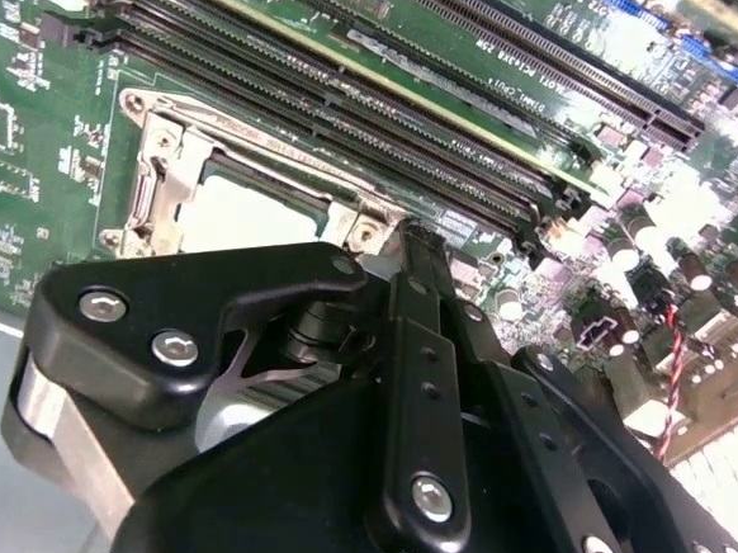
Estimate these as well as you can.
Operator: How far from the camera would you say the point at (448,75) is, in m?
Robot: Around 0.137 metres.
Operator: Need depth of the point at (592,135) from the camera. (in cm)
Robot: 14.4 centimetres or so.
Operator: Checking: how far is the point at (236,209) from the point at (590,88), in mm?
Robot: The distance is about 110 millimetres.
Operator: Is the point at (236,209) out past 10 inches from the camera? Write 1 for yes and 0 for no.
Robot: 0
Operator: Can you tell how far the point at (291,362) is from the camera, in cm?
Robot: 11.0 centimetres from the camera.
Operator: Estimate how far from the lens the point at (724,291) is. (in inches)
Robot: Roughly 6.4 inches.
